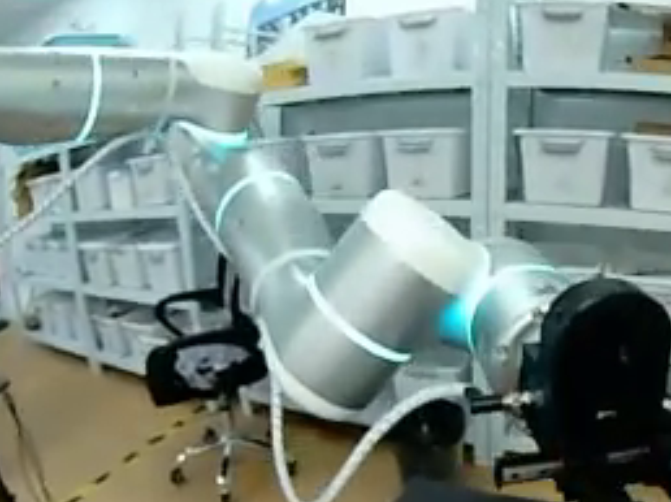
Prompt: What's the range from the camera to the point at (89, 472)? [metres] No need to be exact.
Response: Looks like 2.1 m.

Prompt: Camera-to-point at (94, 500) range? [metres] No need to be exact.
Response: It's 1.9 m away.

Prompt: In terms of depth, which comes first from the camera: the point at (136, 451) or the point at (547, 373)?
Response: The nearer one is the point at (547, 373).

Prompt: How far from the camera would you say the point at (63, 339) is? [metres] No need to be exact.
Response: I'd estimate 3.5 m.

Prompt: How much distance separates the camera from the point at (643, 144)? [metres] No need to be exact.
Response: Estimated at 1.4 m.

